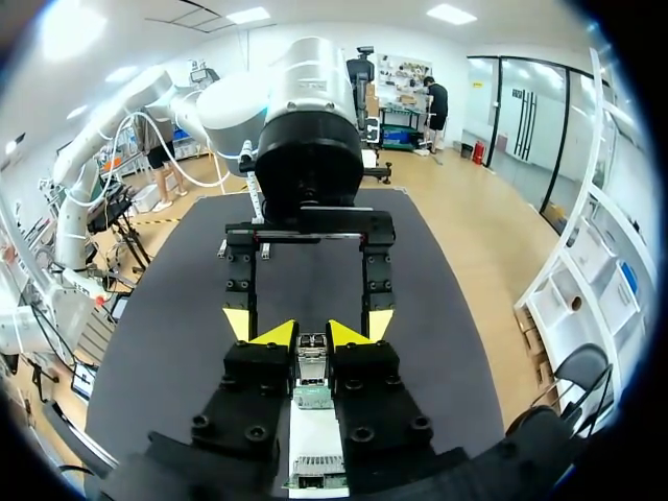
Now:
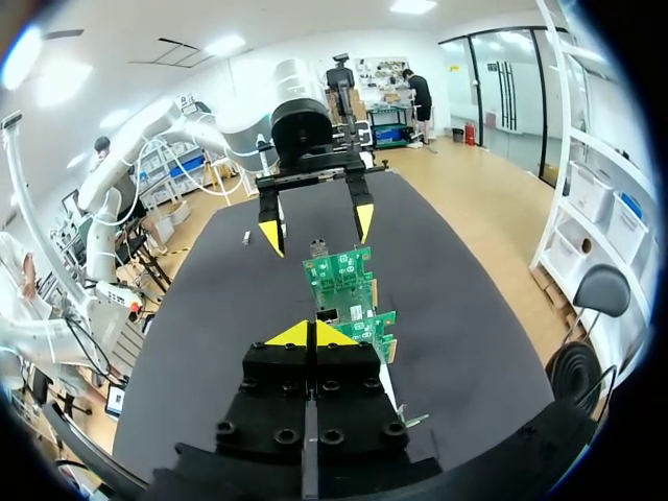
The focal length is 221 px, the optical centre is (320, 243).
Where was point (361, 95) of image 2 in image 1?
[377, 91]
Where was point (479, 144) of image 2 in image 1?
[486, 165]
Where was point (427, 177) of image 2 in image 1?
[428, 189]
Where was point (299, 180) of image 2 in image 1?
[291, 237]
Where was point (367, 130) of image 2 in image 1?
[376, 128]
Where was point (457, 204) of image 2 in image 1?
[454, 223]
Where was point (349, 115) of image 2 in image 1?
[361, 110]
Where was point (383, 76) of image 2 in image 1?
[404, 77]
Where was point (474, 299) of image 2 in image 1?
[465, 385]
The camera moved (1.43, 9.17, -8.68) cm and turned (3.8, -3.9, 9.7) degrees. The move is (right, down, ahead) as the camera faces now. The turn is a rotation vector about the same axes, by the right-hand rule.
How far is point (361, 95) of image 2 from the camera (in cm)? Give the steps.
Match in image 1: (377, 91)
Lens distortion: too large to triangulate
Estimated depth ≈ 331.7 cm
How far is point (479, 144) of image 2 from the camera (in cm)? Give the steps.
Match in image 1: (486, 165)
Lens distortion: too large to triangulate
Estimated depth ≈ 312.7 cm
